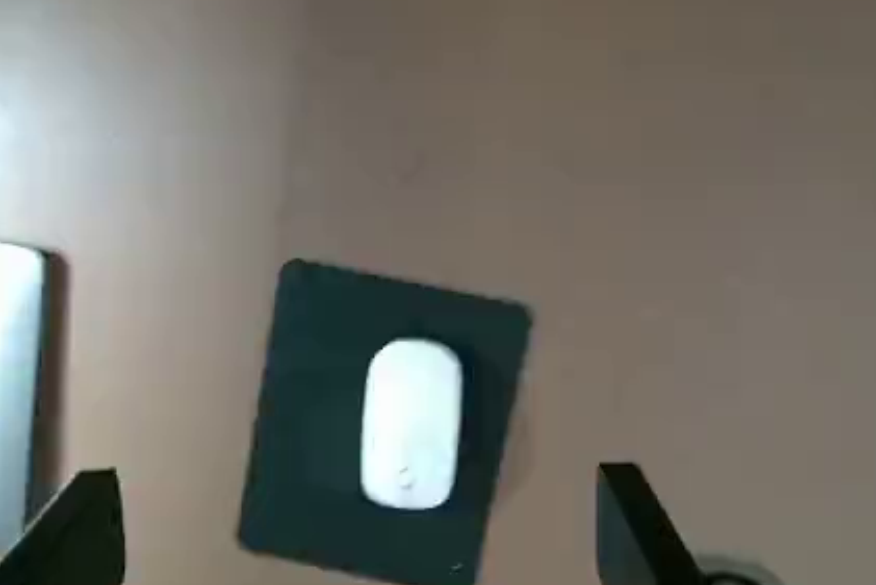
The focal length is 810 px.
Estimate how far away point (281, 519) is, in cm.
54.2
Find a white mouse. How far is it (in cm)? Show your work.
Location: (415, 379)
Endpoints: (408, 509), (415, 340)
Size in the image = sqrt((415 - 408)**2 + (509 - 340)**2) = 169 px
Actual size ~ 10.9 cm
Depth = focal length * actual size / size in the image = 810 * 10.9 / 169 = 52.2 cm
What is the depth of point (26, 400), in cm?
54.2
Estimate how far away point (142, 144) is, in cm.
51.7
